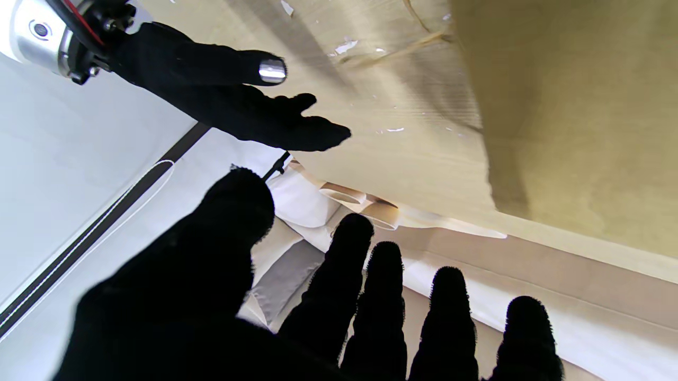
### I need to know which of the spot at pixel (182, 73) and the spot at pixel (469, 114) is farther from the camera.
The spot at pixel (469, 114).

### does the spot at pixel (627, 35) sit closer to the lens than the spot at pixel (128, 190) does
Yes.

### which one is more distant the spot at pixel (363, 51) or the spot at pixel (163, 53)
The spot at pixel (363, 51).

